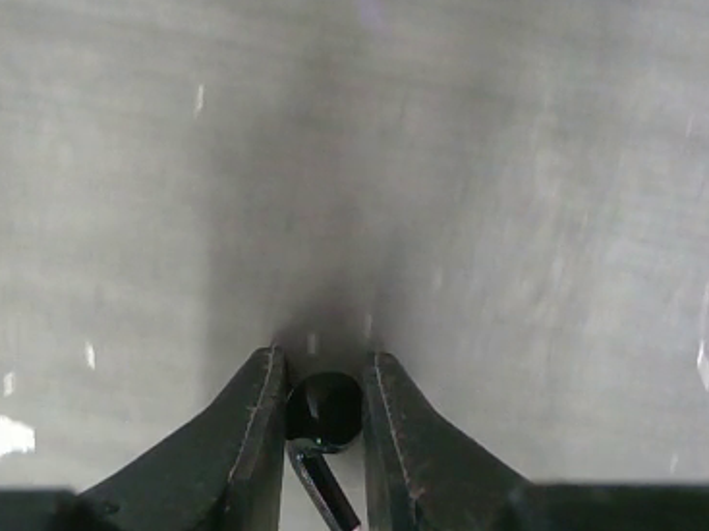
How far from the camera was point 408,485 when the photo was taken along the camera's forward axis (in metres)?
0.082

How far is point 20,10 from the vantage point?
132 millimetres

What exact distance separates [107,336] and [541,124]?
3.65 inches

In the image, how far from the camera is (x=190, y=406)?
15.4 cm

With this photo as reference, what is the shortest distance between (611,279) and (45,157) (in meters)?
0.109

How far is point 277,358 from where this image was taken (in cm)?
14.1

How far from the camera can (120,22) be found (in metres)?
0.133

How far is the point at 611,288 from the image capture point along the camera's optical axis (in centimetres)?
14.7

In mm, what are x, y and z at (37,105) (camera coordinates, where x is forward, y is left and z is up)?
(137, 58, 29)

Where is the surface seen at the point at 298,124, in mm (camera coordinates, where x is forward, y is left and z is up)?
(138, 10, 26)

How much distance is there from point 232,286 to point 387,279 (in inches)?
1.18

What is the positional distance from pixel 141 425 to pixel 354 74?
0.083m

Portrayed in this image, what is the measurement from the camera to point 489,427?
0.509 ft

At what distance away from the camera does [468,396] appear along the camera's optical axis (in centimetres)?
15.3

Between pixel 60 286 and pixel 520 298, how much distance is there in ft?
0.294

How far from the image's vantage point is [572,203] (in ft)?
0.465

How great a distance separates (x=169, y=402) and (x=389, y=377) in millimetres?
52

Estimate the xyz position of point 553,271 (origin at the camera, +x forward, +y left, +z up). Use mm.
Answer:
(146, -38, -1)
